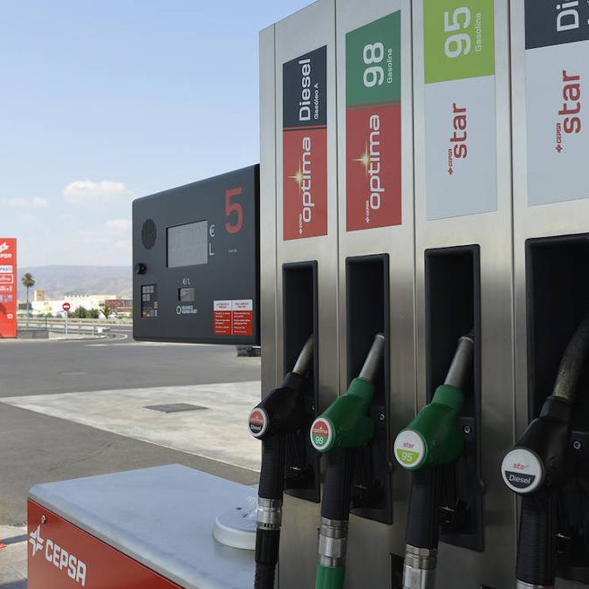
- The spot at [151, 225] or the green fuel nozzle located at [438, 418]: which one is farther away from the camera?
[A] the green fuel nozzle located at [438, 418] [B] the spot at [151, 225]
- [B] the spot at [151, 225]
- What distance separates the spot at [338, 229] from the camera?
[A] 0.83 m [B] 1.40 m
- [B] 1.40 m
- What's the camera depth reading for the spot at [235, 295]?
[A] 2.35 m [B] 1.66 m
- [B] 1.66 m
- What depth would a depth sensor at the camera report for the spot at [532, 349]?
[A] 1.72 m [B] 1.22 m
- [B] 1.22 m
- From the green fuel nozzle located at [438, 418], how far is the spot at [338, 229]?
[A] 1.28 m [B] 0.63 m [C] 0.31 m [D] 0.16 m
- [C] 0.31 m
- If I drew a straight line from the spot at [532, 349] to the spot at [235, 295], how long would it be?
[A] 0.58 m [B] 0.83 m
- [A] 0.58 m
